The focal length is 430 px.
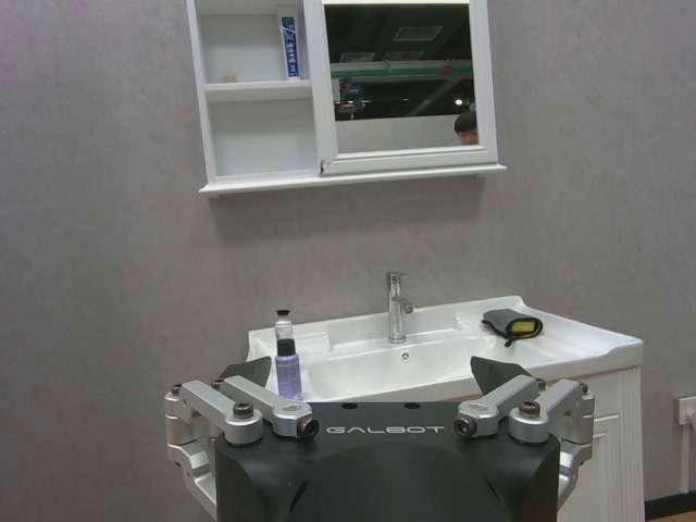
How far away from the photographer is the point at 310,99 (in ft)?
3.822

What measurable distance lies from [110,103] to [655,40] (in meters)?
1.621

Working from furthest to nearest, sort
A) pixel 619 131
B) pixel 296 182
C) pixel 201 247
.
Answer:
pixel 619 131, pixel 201 247, pixel 296 182

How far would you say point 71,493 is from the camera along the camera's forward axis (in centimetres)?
115.0

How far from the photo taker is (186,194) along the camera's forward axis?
1137mm

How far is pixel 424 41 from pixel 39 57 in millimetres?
974

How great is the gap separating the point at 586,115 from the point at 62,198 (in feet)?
4.981

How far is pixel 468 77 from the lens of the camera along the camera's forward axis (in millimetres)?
1155

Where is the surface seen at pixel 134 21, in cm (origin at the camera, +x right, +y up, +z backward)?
(-55.0, 62.5, -108.1)

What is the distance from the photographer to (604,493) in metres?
0.878

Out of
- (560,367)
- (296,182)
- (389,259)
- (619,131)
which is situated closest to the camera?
(560,367)

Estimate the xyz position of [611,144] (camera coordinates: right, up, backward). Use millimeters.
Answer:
(827, 385, -1339)

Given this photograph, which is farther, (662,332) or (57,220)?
(662,332)

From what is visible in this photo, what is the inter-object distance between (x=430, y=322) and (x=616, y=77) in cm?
96.3

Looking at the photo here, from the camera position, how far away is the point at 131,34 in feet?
3.553

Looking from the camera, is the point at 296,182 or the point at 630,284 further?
the point at 630,284

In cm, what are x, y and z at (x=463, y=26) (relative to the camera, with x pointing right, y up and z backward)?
(30.5, 64.0, -113.5)

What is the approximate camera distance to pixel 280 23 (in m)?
1.102

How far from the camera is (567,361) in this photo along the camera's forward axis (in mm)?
827

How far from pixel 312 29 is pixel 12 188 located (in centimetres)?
85.1

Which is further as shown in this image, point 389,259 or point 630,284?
point 630,284

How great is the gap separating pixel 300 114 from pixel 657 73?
3.747 ft

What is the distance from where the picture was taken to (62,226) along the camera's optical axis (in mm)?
1093
